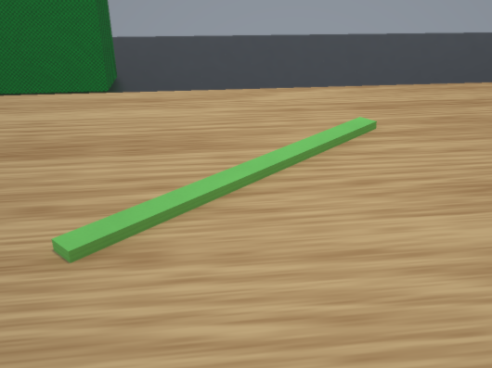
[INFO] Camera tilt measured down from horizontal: 25 deg
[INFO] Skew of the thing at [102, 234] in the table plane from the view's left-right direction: 44 deg
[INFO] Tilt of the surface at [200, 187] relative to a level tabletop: 0 deg
